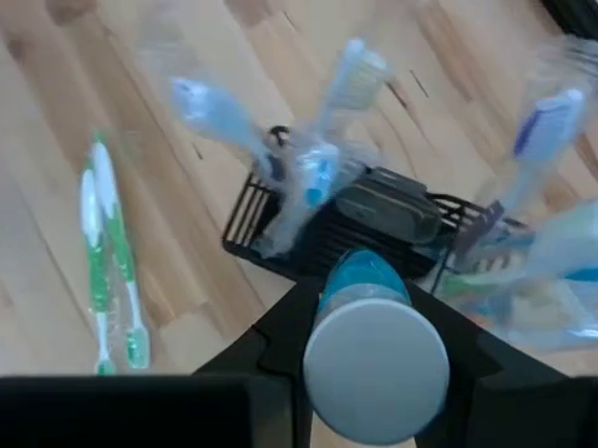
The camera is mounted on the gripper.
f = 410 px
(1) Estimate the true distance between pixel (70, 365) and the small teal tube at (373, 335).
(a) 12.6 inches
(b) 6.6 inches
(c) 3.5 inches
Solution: (a) 12.6 inches
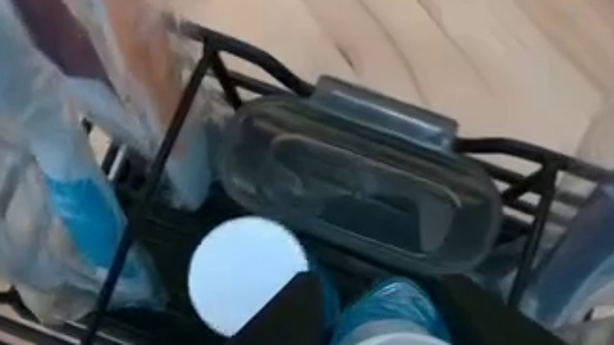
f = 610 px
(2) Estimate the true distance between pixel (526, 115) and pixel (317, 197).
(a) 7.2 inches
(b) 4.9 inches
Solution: (b) 4.9 inches
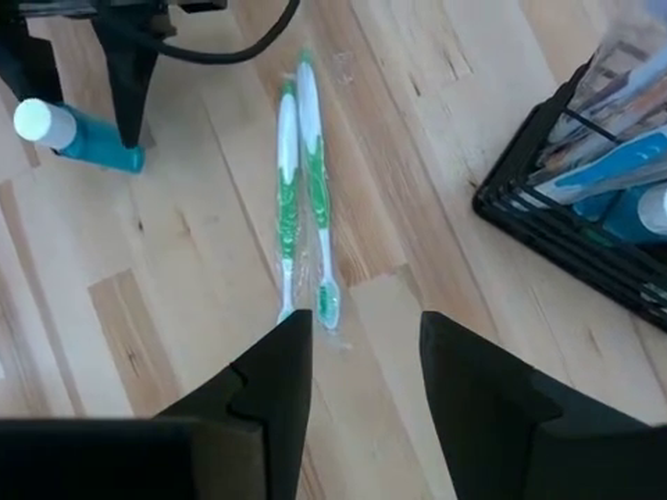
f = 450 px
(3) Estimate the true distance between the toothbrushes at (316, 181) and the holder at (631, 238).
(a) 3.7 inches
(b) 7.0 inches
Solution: (b) 7.0 inches
